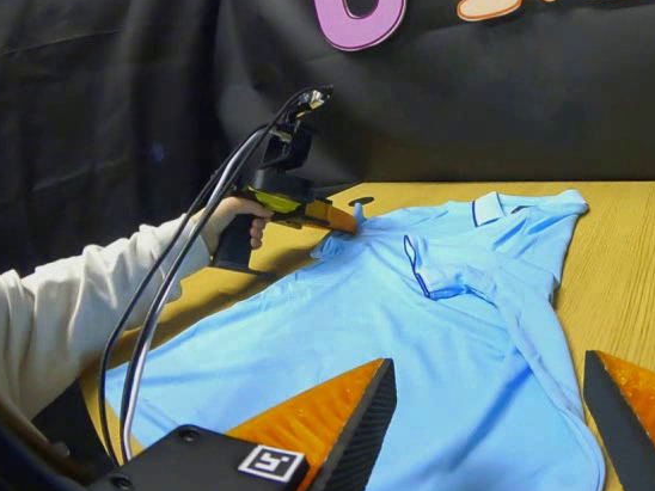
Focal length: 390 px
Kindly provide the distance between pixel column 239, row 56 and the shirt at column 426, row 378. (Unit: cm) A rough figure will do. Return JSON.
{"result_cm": 99}
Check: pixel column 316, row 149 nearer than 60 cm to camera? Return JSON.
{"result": false}
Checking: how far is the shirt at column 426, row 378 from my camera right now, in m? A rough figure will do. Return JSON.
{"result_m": 0.25}
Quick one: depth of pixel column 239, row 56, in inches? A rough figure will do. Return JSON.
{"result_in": 36}
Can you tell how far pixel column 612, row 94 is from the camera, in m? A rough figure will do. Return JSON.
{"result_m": 0.41}
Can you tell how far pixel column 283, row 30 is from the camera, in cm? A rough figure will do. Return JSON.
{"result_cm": 78}
